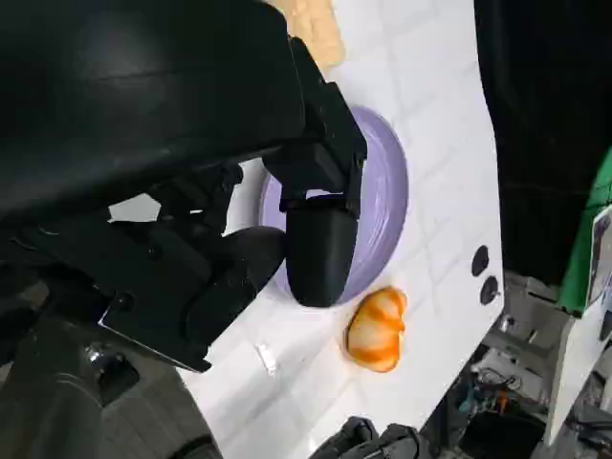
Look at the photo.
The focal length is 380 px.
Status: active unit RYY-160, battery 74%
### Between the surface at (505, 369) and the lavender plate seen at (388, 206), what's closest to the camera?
the lavender plate seen at (388, 206)

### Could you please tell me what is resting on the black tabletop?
The tabletop is actually white.

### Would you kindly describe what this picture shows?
A black robotic gripper reaches over a round plate on a light tabletop, with an orange and white object lying nearby and a cluttered area in the background.

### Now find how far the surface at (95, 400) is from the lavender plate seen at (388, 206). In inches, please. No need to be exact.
17 in

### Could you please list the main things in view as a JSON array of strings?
["black gripper", "purple plate", "orange and white object", "tan object", "white tabletop", "green object"]

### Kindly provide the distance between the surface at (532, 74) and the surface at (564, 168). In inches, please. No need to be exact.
8 in

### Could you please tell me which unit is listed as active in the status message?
RYY-160

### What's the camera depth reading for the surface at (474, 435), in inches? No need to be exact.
91 in

